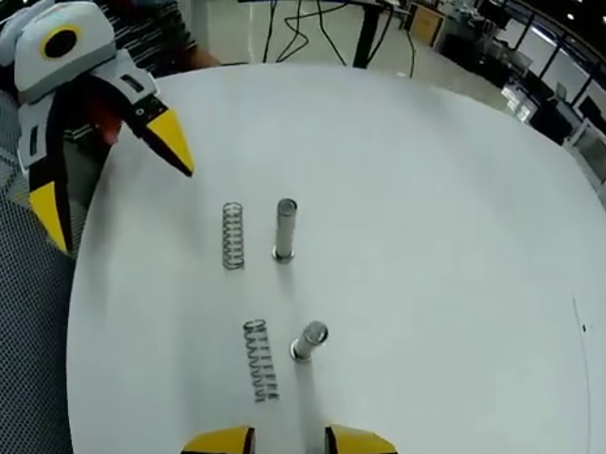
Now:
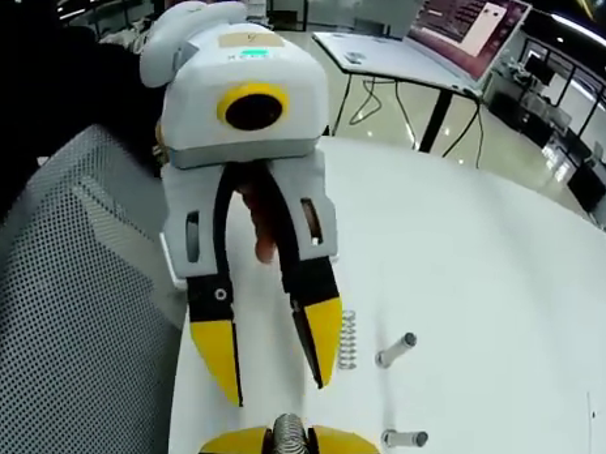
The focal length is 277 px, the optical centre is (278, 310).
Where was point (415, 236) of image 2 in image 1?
[325, 132]
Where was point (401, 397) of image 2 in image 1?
[311, 294]
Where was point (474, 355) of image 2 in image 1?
[411, 244]
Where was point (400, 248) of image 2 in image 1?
[304, 143]
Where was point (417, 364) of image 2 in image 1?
[329, 255]
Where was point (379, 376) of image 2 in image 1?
[279, 273]
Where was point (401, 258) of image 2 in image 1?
[306, 152]
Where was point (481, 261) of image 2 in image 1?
[411, 152]
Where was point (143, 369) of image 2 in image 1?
[42, 309]
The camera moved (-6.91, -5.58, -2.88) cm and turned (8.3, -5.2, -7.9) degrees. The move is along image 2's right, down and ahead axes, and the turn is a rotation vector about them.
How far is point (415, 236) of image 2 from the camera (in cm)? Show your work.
In image 1: (325, 132)
Lens distortion: too large to triangulate
Depth by eye ~ 30.0 cm
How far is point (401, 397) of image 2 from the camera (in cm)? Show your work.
In image 1: (311, 294)
Lens distortion: too large to triangulate
Depth by eye ~ 22.0 cm
